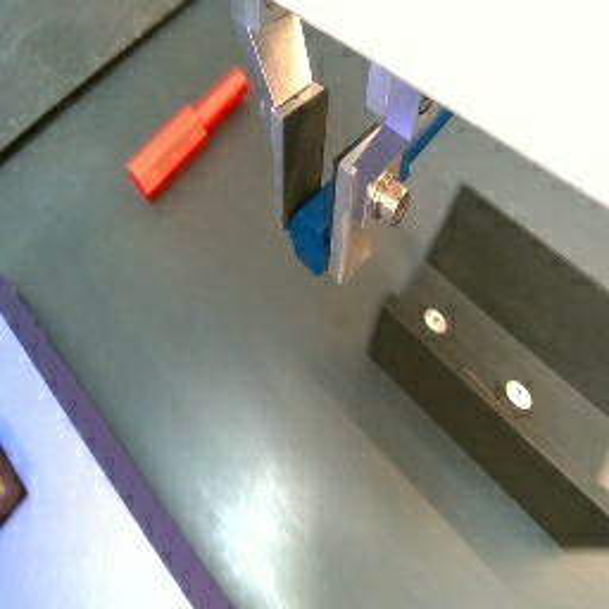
Say the depth of the spot at (331, 586). Round it.
Answer:
0.18 m
Say the depth of the spot at (101, 469). Round it.
Answer:
0.14 m
Say the depth of the spot at (407, 429). Round it.
Answer:
0.20 m
